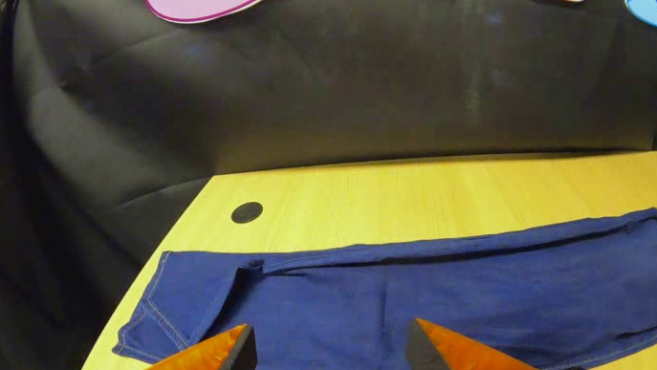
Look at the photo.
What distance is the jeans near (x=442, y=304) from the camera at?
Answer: 23.0 centimeters
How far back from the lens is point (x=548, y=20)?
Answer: 21.6 centimeters
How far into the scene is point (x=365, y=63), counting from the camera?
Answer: 29.6 centimeters
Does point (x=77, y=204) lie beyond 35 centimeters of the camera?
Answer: Yes
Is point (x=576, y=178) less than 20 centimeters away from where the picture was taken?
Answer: No
